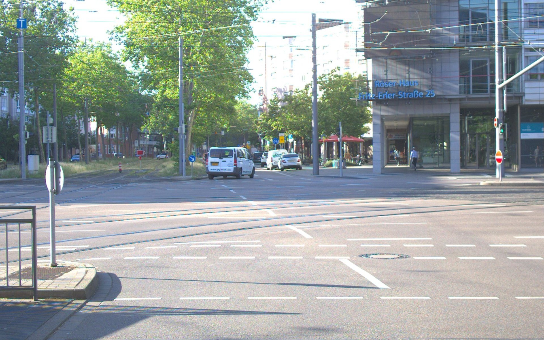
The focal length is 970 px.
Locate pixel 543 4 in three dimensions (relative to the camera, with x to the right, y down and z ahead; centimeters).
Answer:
(1691, -996, 6000)

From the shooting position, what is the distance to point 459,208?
85.1 feet

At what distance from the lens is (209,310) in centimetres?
947

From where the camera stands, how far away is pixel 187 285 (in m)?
11.5

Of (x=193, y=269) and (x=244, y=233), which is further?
(x=244, y=233)

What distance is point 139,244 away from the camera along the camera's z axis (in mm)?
16917

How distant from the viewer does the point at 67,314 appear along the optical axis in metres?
9.36

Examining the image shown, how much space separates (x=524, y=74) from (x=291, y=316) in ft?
176

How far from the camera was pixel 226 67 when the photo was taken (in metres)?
76.7

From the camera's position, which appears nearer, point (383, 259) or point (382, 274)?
point (382, 274)

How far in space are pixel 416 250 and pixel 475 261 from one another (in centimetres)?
166

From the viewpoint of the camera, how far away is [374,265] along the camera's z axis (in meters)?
13.4

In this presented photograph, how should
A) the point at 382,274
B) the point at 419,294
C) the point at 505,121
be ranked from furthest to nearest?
the point at 505,121, the point at 382,274, the point at 419,294

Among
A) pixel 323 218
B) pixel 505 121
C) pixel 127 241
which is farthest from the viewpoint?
pixel 505 121

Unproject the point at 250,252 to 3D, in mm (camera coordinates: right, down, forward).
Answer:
(-310, 1332, 15121)

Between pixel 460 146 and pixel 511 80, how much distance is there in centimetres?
630

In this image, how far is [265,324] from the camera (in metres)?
8.76

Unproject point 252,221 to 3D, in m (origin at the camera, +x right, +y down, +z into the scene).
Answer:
(-0.41, 1.23, 21.68)

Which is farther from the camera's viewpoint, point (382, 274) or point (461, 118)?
point (461, 118)

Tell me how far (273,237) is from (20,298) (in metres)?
8.14

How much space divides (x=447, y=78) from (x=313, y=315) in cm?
5523

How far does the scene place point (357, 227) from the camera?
63.8 ft

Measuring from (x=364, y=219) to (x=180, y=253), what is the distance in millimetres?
8043
